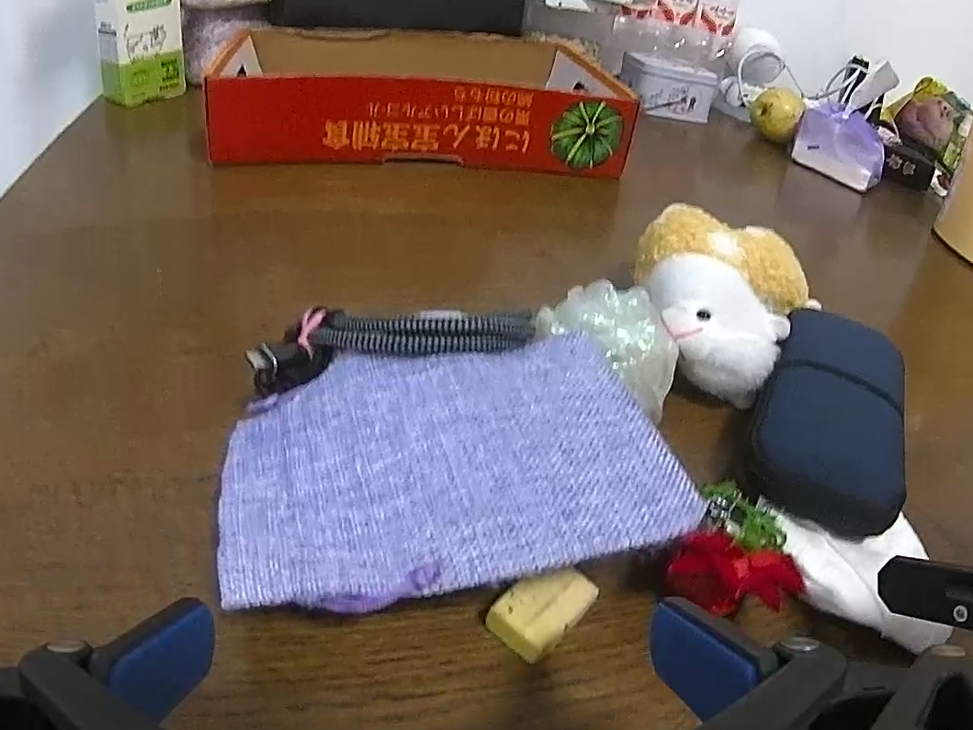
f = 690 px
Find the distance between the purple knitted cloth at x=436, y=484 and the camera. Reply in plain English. Close to 0.201 metres.
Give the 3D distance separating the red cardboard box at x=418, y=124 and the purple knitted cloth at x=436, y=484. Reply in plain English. Roughly 0.360 metres.
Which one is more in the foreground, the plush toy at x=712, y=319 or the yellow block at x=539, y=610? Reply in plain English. That would be the yellow block.
